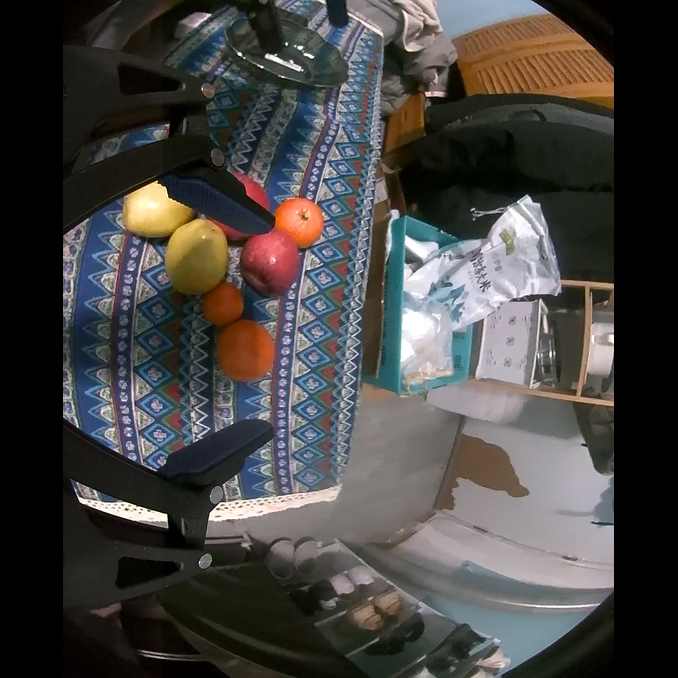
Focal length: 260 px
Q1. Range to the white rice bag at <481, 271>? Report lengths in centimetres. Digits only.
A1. 49

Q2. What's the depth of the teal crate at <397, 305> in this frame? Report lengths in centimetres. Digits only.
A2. 48

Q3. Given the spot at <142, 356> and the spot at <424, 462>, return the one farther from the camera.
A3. spot at <424, 462>

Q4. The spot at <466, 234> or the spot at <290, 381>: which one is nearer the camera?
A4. spot at <290, 381>

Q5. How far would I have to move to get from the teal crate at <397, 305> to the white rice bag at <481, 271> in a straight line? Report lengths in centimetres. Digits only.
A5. 21

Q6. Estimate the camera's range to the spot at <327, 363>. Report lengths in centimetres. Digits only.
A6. 36

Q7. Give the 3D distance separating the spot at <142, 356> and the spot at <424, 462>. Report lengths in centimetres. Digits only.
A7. 139

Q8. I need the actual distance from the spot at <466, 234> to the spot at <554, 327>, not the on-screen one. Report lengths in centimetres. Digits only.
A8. 40

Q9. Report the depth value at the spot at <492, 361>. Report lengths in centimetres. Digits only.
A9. 60

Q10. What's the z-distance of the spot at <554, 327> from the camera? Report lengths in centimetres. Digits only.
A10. 59

